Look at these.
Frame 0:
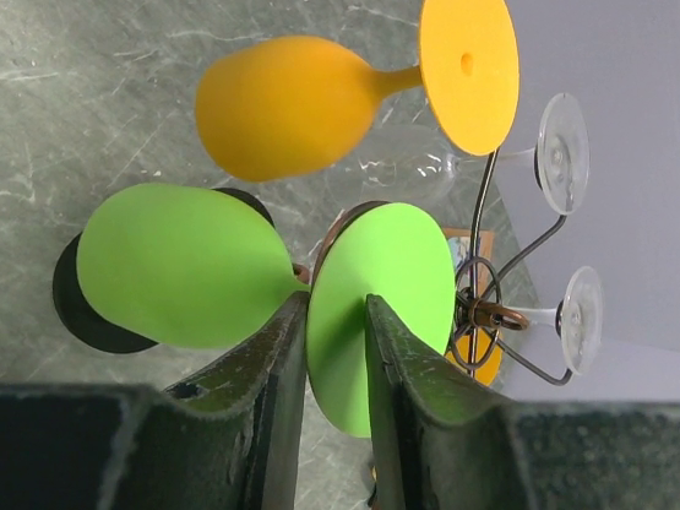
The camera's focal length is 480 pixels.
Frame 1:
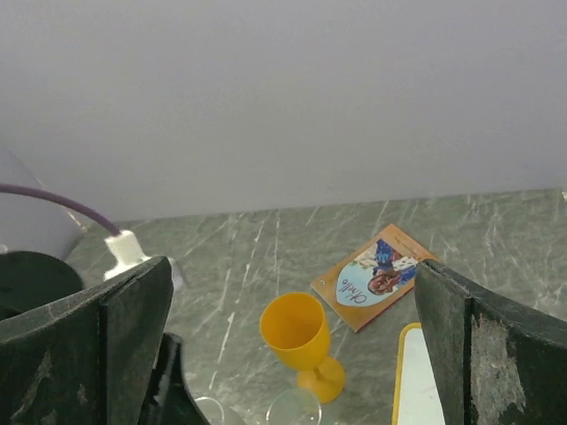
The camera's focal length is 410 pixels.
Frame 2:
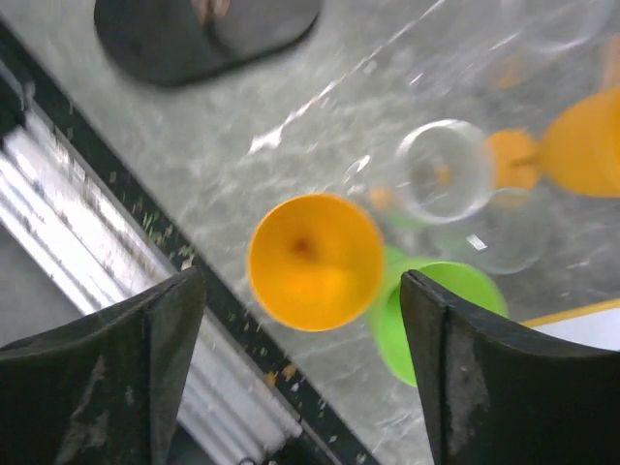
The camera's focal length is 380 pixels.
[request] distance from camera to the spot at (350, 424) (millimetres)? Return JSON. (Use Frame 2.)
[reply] {"answer_mm": 408}
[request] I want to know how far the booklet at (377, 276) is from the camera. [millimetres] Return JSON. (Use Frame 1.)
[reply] {"answer_mm": 709}
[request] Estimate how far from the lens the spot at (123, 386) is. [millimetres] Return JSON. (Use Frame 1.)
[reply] {"answer_mm": 112}
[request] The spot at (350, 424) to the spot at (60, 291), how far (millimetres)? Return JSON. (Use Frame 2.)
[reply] {"answer_mm": 327}
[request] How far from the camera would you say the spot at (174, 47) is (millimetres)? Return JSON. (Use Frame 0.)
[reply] {"answer_mm": 440}
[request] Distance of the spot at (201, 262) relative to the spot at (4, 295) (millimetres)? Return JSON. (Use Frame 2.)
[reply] {"answer_mm": 189}
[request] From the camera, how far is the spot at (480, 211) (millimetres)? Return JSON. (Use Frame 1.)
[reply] {"answer_mm": 756}
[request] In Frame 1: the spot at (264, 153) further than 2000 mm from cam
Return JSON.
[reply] {"answer": false}
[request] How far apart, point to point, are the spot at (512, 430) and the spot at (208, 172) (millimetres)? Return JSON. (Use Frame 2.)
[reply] {"answer_mm": 357}
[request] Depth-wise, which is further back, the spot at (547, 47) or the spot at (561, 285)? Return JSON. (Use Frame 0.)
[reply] {"answer": "spot at (561, 285)"}
